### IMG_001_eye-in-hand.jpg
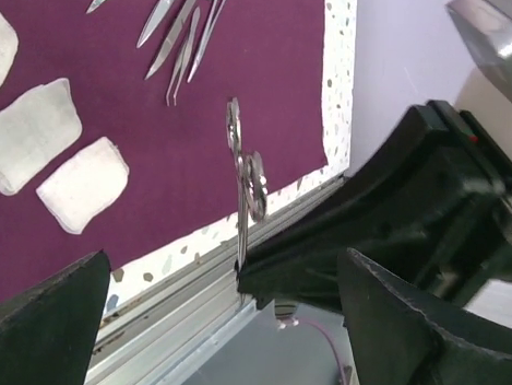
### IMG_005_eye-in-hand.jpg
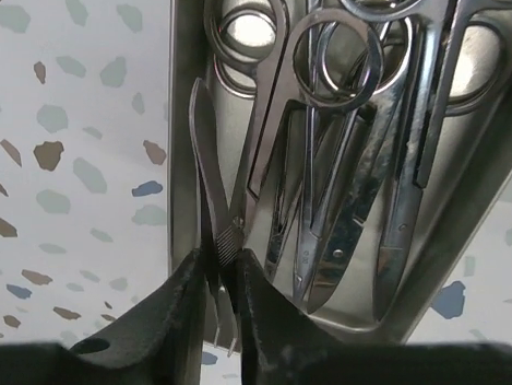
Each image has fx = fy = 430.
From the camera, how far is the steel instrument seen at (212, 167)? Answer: 130 mm
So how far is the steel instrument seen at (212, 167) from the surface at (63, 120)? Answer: 75 mm
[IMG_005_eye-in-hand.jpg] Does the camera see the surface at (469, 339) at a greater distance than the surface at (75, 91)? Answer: yes
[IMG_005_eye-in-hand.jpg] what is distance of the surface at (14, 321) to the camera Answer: 281 mm
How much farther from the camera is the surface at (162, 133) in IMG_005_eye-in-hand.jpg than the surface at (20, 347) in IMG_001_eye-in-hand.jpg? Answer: 71 mm
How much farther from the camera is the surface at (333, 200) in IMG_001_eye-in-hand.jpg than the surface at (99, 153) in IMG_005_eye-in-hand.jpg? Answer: 38 mm
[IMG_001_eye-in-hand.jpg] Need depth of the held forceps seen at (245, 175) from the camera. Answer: 183 mm
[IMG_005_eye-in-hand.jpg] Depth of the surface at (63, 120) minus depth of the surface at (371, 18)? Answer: 61 mm
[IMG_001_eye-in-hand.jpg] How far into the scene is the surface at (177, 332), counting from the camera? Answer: 442 mm
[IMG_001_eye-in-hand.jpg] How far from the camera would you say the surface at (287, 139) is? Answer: 580 mm
